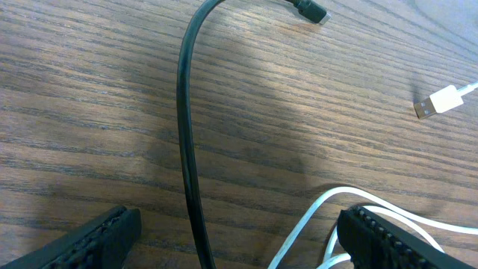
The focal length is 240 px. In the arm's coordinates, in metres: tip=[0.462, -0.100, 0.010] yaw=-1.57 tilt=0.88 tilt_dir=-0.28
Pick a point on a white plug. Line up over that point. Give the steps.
White plug: at (441, 101)
Going straight down, the gripper lands at: (223, 222)
Error right in the image ≈ 0.153 m
Error up in the image ≈ 0.084 m
Image right, in the arm's axes = (cos(yaw), sin(yaw)) = (cos(-1.57), sin(-1.57)) = (0.001, -1.000)
Image up, in the arm's axes = (-sin(yaw), cos(yaw)) = (1.000, 0.001)
Move = error right · image right + error up · image up = 0.153 · (0.001, -1.000) + 0.084 · (1.000, 0.001) = (0.084, -0.153) m
Goal = tip + move = (0.462, -0.100) + (0.084, -0.153) = (0.546, -0.253) m
Distance to move = √(0.084² + (-0.153)²) = 0.175 m
Lined up to begin with (within 0.02 m)? 0.175 ≥ 0.02, so no
